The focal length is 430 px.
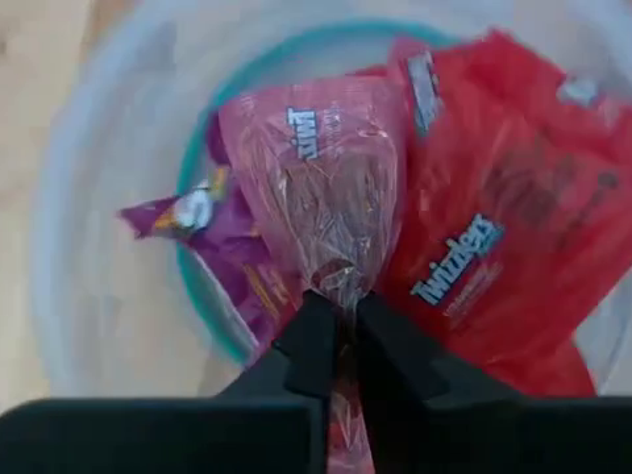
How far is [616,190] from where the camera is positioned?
10.3 centimetres

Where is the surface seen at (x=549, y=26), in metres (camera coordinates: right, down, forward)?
(0.102, -0.092, 0.188)

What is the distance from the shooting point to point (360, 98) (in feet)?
0.37

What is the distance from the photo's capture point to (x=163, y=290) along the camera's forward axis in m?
0.20

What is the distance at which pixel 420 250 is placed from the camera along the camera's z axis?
108mm

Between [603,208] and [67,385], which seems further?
[67,385]

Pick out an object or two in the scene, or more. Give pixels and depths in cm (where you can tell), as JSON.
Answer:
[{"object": "red packet", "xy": [500, 225], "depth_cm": 10.5}, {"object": "purple packet", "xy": [216, 237]}, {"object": "pink packet", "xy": [319, 171], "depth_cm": 10.8}]

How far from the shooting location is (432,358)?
0.228 feet

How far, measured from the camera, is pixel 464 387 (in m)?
0.06

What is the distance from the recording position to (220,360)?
191 mm

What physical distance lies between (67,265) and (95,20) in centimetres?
12.2

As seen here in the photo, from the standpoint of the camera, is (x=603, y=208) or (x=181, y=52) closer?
(x=603, y=208)

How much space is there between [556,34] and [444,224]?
13.8 centimetres

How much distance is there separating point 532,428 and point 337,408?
0.233ft

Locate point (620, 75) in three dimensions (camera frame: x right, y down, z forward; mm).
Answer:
(127, -67, 179)

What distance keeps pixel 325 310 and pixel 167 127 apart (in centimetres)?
15.2

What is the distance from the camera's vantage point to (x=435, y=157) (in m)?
0.11
